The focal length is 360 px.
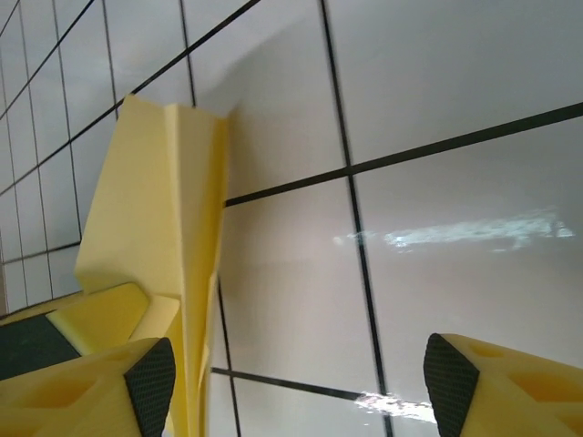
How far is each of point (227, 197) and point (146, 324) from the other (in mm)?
80

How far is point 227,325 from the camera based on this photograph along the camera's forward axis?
0.21 m

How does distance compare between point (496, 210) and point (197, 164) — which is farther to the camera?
point (197, 164)

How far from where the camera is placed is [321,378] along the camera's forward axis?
17.3cm

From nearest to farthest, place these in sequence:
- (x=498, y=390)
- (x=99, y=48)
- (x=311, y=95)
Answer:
(x=498, y=390) < (x=311, y=95) < (x=99, y=48)

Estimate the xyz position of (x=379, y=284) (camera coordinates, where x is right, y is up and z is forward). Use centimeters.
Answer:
(3.7, -2.6, 15.1)

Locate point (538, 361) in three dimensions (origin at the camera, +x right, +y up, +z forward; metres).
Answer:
(0.050, -0.028, 0.072)

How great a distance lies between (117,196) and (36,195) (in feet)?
1.08

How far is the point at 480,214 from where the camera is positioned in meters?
0.12

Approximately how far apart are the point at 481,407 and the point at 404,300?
3.08 inches

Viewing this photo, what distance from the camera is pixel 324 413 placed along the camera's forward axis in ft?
0.57

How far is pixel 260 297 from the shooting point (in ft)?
0.64

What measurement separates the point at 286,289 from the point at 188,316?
0.163 feet

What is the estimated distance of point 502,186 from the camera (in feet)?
0.40

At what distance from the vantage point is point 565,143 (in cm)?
10.9

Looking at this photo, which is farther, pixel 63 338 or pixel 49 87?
pixel 49 87

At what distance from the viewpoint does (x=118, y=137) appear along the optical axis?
176 mm
